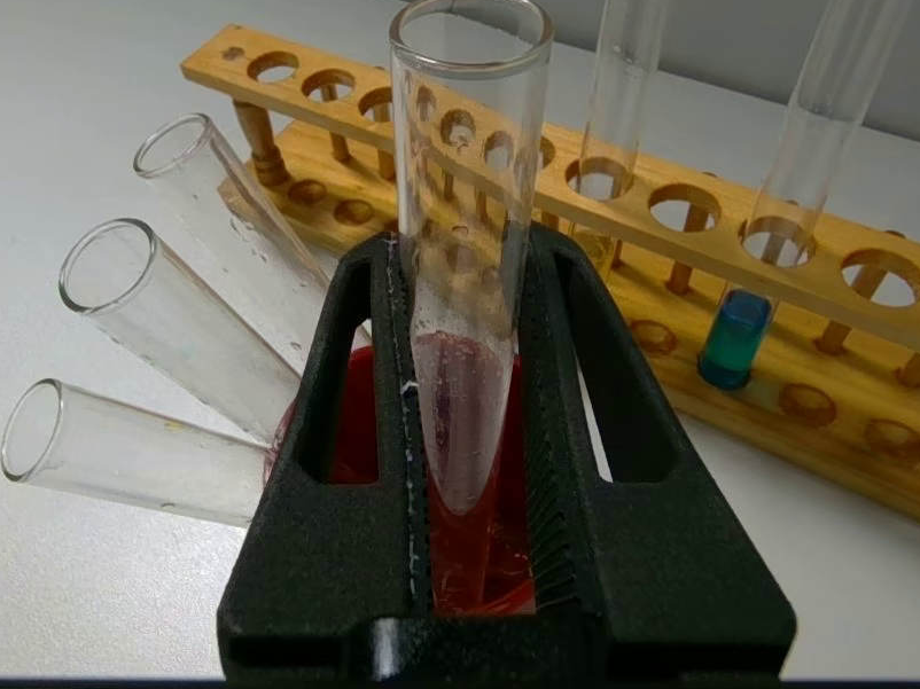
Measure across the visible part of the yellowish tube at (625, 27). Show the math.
Real size ~ 1.6 cm
Endpoints: (601, 23), (662, 35)
Apparent size = sqrt((662 - 601)**2 + (35 - 23)**2) = 62 px
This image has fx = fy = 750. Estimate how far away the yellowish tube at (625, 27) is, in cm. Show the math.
Distance from the camera = focal length * real size / apparent size = 750 * 1.6 / 62 = 19.4 cm
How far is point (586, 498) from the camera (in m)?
0.087
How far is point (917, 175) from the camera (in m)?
0.366
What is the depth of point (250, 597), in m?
0.079
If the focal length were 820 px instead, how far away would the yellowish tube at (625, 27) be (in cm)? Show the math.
Distance from the camera = focal length * real size / apparent size = 820 * 1.6 / 62 = 21.2 cm
